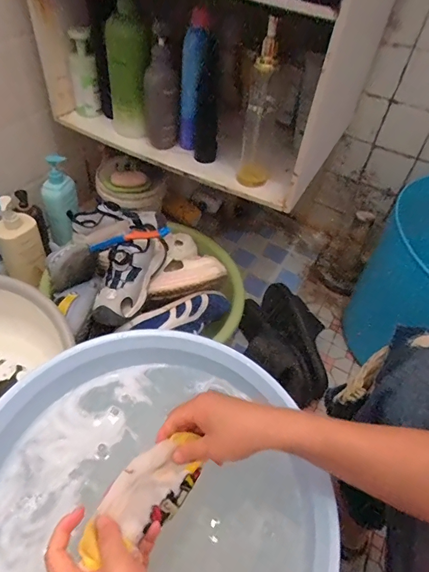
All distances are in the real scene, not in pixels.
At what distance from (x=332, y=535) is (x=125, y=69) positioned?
81.6cm

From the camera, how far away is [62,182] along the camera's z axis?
87.6cm

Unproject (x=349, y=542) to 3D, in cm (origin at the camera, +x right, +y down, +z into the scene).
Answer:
(23.1, 44.0, 64.5)

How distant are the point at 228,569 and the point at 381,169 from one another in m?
1.016

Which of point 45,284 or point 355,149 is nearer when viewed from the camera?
point 45,284

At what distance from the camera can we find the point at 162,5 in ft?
2.048

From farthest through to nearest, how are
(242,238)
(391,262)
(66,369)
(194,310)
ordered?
(242,238)
(391,262)
(194,310)
(66,369)

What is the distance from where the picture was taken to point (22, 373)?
69.3 centimetres

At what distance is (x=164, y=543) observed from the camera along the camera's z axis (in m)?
0.397

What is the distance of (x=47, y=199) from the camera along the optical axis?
87.8 centimetres

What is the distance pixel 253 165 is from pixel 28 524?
25.37 inches

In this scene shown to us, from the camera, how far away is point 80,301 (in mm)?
667

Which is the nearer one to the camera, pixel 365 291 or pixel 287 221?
pixel 365 291

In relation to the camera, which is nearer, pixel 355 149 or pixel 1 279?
pixel 1 279

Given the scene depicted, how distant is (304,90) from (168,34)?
0.264 meters

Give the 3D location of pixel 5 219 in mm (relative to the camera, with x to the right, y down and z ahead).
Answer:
(-428, -136, 769)

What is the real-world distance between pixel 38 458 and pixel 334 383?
0.640m

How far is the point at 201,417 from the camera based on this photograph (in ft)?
1.228

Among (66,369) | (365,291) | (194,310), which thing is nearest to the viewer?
(66,369)

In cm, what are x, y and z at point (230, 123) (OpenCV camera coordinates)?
(2.9, -30.4, 70.1)

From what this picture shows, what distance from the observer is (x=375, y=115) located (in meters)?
0.916

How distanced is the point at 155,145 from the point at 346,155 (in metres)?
0.519

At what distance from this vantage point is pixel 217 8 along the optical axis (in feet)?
1.858
